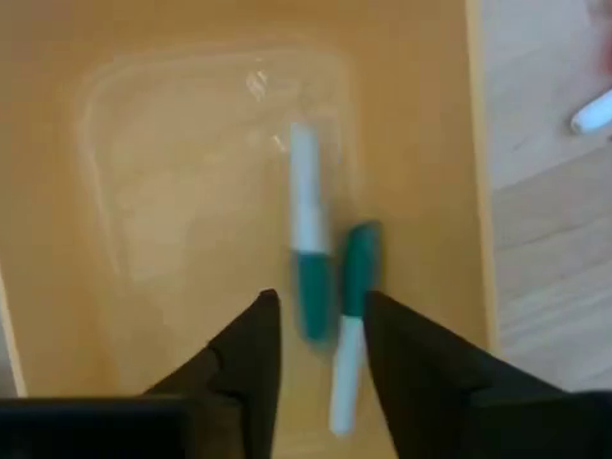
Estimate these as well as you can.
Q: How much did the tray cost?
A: Can't tell from the photo.
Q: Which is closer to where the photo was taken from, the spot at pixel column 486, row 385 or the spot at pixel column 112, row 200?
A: The spot at pixel column 486, row 385 is closest.
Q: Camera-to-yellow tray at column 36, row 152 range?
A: The yellow tray at column 36, row 152 sits about 5.1 inches away.
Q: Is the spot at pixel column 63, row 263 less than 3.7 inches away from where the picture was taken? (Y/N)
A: N.
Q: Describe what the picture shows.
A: Looking down past a dark gripper, there are two white and green pen-like objects in a yellow-orange tray, with part of another white object on the pale surface to the right.
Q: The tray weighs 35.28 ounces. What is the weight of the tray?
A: 35.28 ounces
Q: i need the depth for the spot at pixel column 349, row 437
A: Roughly 7.0 inches.
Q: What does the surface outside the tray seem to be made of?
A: It looks like wood or a wood-effect material with a pale grain.
